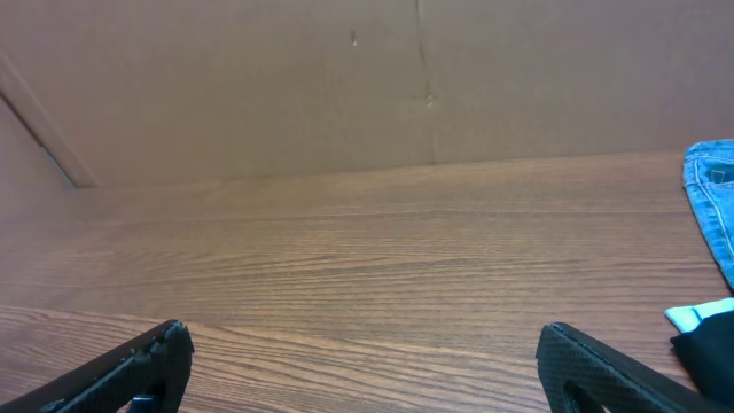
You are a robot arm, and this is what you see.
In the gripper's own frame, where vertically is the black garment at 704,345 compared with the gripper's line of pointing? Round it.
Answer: 11 cm down
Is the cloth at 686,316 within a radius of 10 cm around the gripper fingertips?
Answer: no
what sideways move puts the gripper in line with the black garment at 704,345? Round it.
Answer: 22 cm right
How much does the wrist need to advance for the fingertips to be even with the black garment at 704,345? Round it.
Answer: about 11 cm
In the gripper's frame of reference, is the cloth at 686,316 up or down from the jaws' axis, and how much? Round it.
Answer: 12 cm down
